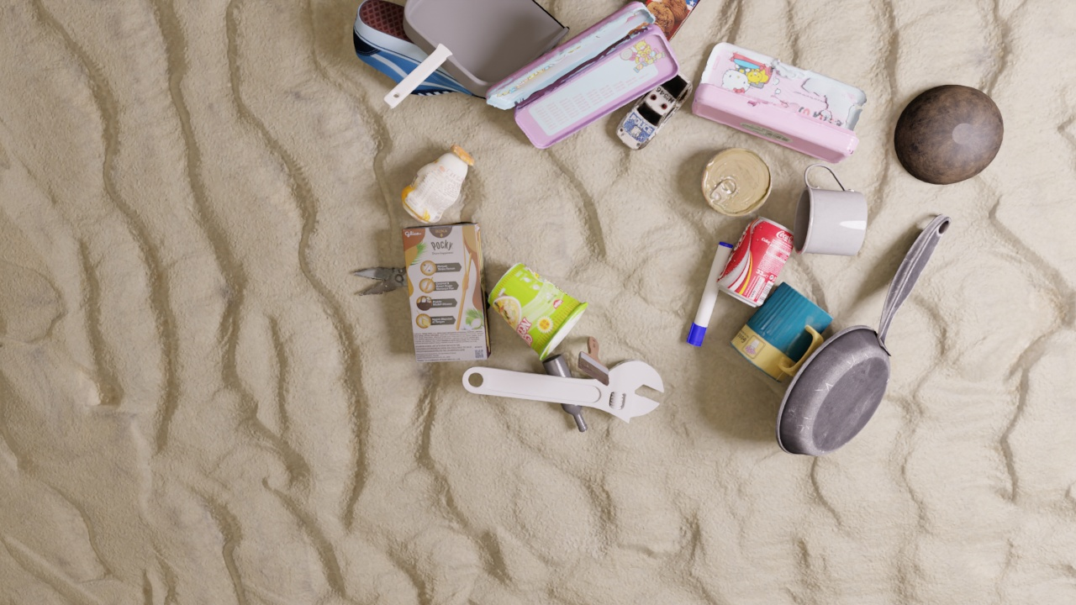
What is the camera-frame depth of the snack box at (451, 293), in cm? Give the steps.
Edges: (442, 224), (454, 361)
Actual size parallel to the image plane ≈ 18.9 cm
Apparent size = √((454 − 442)² + (361 − 224)²) = 138 px
Focal length ≈ 770 px
Depth = focal length × actual size ÷ apparent size = 770 × 18.9 ÷ 138 = 105.5 cm
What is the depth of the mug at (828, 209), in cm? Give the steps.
Edges: (825, 165), (825, 254)
Actual size parallel to the image plane ≈ 11.0 cm
Apparent size = 254 − 165 = 89 px
Depth = focal length × actual size ÷ apparent size = 770 × 11.0 ÷ 89 = 95.2 cm
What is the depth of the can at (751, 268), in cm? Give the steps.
Edges: (778, 223), (737, 299)
Actual size parallel to the image plane ≈ 11.1 cm
Apparent size = √((778 − 737)² + (299 − 223)²) = 86 px
Depth = focal length × actual size ÷ apparent size = 770 × 11.1 ÷ 86 = 99.4 cm
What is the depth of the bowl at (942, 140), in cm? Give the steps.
Edges: (894, 134), (1003, 134)
Actual size parallel to the image plane ≈ 13.1 cm
Apparent size = 1003 − 894 = 109 px
Depth = focal length × actual size ÷ apparent size = 770 × 13.1 ÷ 109 = 92.5 cm
